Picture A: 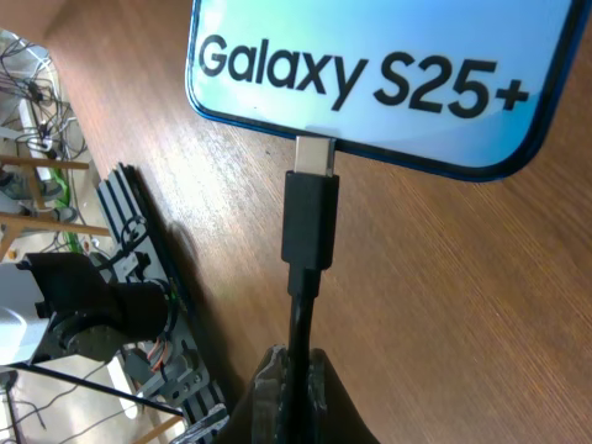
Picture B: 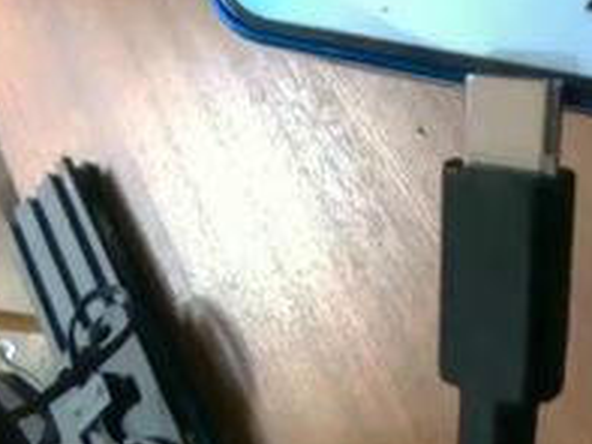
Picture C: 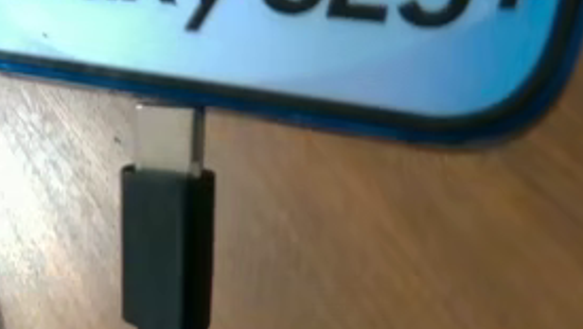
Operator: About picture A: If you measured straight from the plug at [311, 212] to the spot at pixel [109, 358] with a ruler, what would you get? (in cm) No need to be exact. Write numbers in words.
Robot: Thirty-five centimetres
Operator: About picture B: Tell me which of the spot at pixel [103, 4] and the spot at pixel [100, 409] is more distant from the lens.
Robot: The spot at pixel [103, 4]
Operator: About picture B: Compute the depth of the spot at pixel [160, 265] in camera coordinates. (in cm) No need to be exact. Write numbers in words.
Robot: Fifty-two centimetres
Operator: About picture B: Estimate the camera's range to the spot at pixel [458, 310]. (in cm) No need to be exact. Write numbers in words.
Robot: Eight centimetres
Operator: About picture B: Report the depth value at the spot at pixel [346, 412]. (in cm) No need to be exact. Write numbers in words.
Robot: Forty-three centimetres
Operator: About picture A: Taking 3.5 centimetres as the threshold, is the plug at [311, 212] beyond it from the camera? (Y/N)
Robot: Y
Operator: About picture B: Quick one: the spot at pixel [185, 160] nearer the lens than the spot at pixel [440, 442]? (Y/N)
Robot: N
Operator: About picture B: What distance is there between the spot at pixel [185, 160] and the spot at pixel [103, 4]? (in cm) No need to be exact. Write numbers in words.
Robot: Twelve centimetres
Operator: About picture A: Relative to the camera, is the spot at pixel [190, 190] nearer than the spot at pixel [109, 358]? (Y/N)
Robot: N
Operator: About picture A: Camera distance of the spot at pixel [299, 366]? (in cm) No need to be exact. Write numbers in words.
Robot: Nine centimetres
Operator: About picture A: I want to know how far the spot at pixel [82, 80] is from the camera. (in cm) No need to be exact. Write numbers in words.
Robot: Sixty-one centimetres
